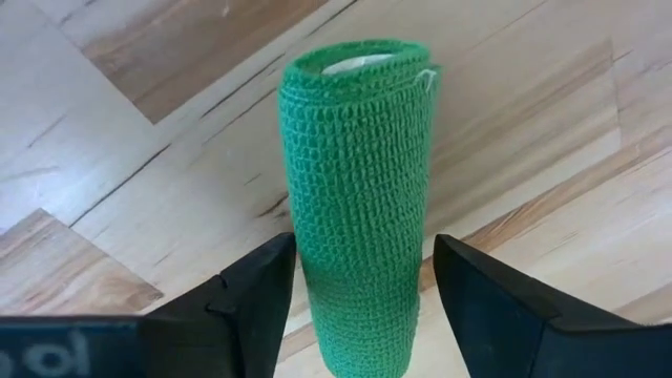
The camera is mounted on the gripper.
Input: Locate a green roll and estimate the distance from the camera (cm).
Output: (x=357, y=252), 8.8 cm
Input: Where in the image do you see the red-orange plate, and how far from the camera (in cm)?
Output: There isn't a red-orange plate in this view.
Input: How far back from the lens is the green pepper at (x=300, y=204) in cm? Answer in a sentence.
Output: There isn't a green pepper in this view.
